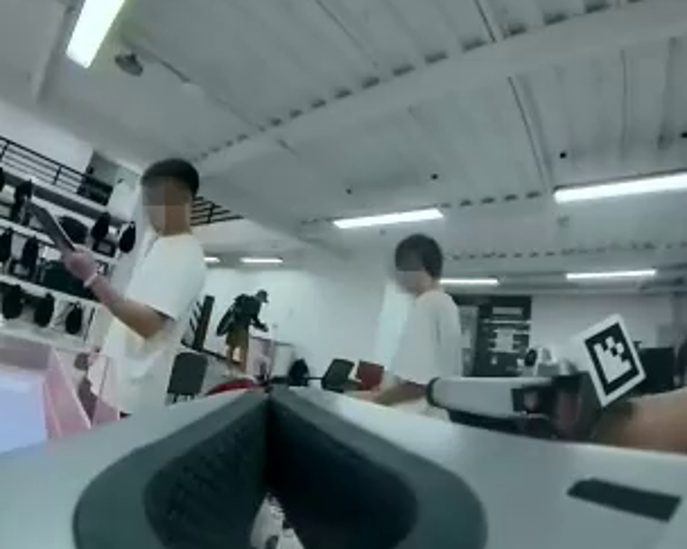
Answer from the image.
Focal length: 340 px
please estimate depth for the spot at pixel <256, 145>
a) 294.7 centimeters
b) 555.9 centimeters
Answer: a) 294.7 centimeters
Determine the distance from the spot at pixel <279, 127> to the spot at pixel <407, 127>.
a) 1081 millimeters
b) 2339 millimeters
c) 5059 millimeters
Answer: a) 1081 millimeters
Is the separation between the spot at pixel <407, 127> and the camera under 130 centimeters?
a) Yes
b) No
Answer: b) No
